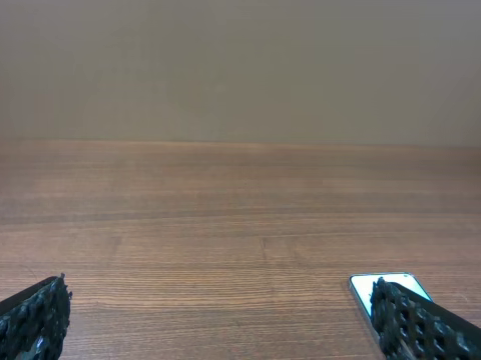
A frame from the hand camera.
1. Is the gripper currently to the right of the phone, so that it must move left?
No.
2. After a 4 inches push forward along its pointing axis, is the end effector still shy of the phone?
Yes.
